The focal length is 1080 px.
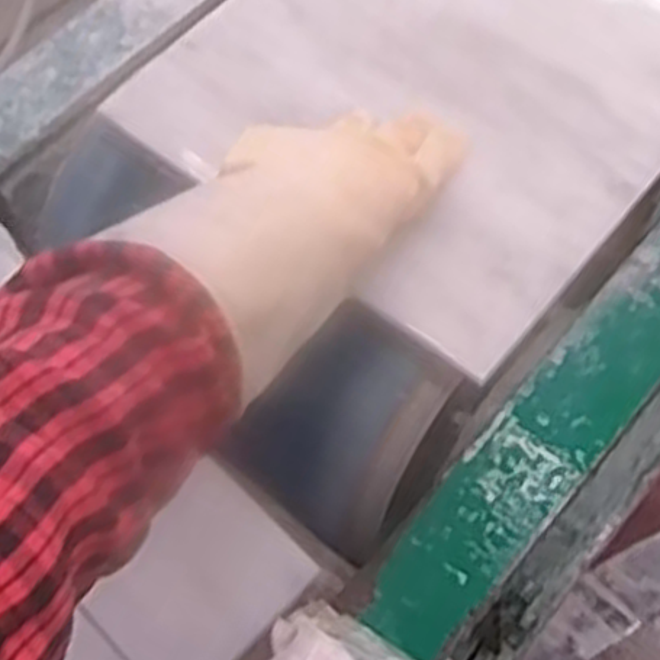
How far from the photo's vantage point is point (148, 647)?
1.900ft

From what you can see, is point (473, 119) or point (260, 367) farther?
point (473, 119)

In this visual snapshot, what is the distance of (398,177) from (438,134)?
0.223 ft

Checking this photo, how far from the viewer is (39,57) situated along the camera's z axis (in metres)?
0.756

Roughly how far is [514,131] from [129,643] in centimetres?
36.1

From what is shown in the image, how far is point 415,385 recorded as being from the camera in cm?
59.5

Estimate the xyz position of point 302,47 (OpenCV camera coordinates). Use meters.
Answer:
(-0.017, -0.182, 0.691)

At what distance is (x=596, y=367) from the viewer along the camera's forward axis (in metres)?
0.594

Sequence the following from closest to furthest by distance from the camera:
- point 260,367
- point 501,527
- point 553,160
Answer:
1. point 260,367
2. point 501,527
3. point 553,160

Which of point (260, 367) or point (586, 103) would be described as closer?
point (260, 367)

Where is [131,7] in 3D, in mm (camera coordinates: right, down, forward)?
(-140, -229, 770)

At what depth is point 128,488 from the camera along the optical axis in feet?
1.151

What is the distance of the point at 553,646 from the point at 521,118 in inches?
29.77

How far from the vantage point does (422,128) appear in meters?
0.626

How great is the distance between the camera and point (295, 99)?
67.4cm

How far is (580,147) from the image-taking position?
62.9cm

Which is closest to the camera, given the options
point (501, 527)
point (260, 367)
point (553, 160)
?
point (260, 367)

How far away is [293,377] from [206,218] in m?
0.178

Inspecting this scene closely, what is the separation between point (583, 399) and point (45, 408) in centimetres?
33.7

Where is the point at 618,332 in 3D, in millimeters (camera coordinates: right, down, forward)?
(165, 1, 603)

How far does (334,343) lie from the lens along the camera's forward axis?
58.9 cm

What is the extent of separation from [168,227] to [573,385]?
263 mm
